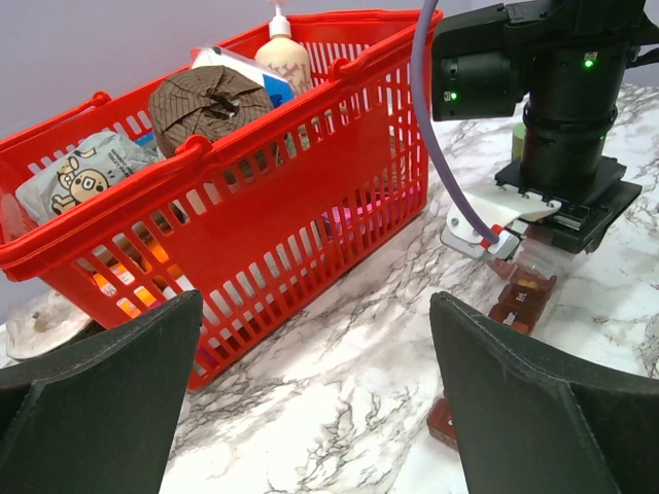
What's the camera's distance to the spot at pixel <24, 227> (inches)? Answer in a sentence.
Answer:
Seen from the camera, the spot at pixel <24, 227> lies at a depth of 13.4in.
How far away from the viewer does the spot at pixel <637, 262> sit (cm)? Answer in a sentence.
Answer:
The depth of the spot at pixel <637, 262> is 41.0cm.
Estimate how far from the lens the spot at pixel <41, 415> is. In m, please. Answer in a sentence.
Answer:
The spot at pixel <41, 415> sits 0.069m from the camera.
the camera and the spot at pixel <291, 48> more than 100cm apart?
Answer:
no
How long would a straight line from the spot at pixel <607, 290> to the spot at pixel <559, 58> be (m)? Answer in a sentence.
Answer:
The straight-line distance between the spot at pixel <607, 290> and the spot at pixel <559, 58> is 0.247m.
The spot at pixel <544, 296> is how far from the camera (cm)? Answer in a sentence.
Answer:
The distance between the lens and the spot at pixel <544, 296> is 38.1cm.
